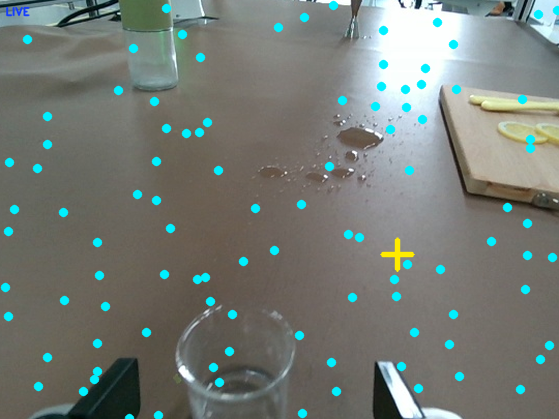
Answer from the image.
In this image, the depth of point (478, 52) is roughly 97.5 centimeters.
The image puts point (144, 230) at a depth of 32.3 centimeters.
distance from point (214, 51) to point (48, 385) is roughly 75.9 centimeters
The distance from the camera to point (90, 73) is 66.2 centimeters.
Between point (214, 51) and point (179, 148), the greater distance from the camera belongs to point (214, 51).
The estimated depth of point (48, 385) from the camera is 20.6 centimeters.
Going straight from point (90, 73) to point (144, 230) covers 46.0 centimeters.
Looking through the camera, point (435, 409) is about 20.3 centimeters away.
